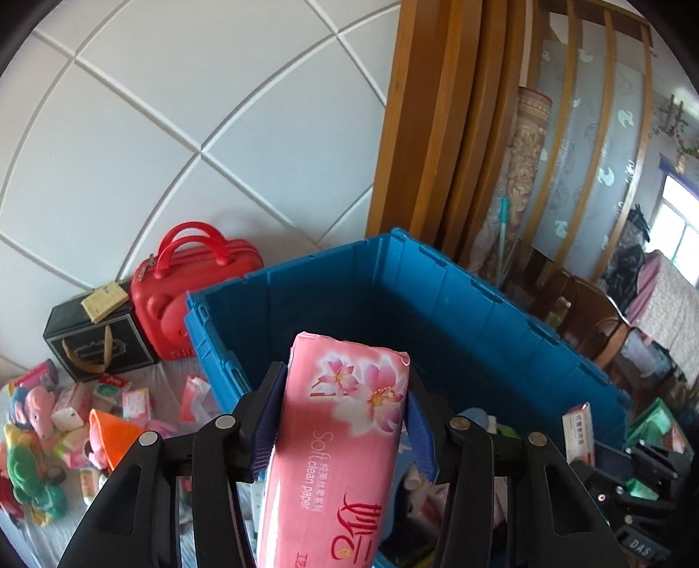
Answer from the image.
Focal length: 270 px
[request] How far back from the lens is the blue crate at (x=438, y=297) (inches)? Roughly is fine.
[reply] 19 inches
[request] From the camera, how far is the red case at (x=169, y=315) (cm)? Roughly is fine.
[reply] 46 centimeters
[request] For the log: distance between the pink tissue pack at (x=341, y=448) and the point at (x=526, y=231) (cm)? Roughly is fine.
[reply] 150 centimeters
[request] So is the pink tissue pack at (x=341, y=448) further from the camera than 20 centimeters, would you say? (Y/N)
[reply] N
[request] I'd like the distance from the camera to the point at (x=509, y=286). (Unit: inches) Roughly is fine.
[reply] 55 inches
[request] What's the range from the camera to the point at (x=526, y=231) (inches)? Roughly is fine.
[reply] 47 inches
